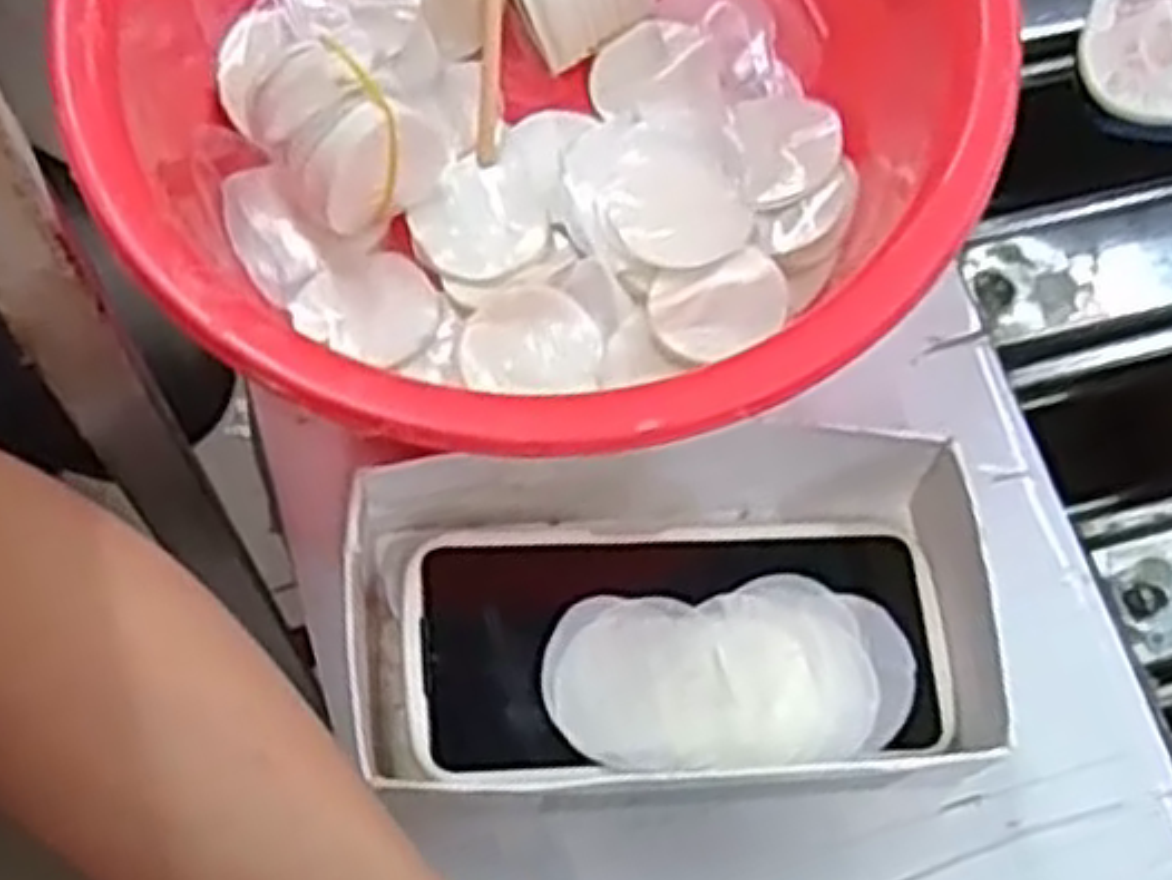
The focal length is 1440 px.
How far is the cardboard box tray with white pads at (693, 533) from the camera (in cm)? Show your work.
Edge pixels: (349, 641), (995, 591)
Actual size ≈ 20.1 cm
Size in pixels = √((995 - 349)² + (641 - 591)²) = 648 px
Distance = focal length × actual size / size in pixels = 1440 × 20.1 / 648 = 44.7 cm
